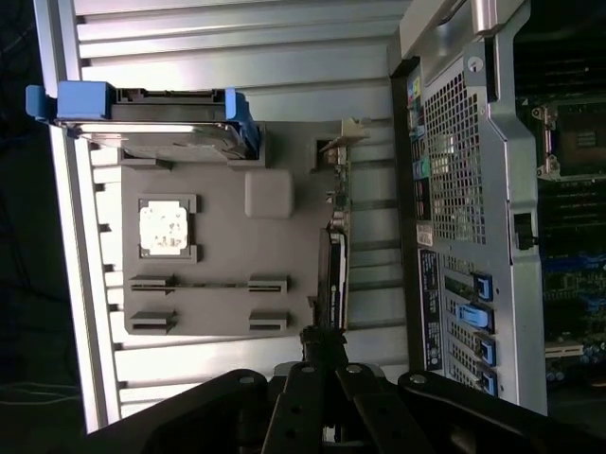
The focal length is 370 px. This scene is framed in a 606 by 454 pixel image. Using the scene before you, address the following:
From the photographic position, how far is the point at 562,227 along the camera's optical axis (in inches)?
13.76

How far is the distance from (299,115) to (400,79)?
0.323ft

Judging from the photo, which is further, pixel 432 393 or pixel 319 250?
pixel 319 250

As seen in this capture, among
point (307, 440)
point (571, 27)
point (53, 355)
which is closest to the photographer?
point (307, 440)

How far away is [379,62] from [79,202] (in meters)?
0.322

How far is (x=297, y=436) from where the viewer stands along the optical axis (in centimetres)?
7.5

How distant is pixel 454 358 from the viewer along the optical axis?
1.103 ft

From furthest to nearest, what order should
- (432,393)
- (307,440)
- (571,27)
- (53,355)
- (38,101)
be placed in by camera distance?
1. (53,355)
2. (571,27)
3. (38,101)
4. (432,393)
5. (307,440)

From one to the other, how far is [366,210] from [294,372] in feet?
0.905

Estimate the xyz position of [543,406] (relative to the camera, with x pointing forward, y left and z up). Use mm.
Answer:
(206, -135, -98)

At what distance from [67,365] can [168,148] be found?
1.250 m

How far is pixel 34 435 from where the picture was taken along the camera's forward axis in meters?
1.249

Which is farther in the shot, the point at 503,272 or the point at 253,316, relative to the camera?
the point at 253,316

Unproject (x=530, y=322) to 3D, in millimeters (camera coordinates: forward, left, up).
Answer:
(203, -126, -50)

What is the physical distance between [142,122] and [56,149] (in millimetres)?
214

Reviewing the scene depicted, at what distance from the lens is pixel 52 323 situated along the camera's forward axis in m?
1.178

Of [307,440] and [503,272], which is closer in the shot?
[307,440]

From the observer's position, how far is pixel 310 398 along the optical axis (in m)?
0.090

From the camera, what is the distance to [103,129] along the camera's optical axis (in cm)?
21.1

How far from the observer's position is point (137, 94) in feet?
0.678

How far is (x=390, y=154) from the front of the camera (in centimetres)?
36.4

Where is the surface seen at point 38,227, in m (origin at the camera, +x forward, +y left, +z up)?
(1.144, 0.818, 0.013)

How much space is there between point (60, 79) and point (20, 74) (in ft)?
3.558
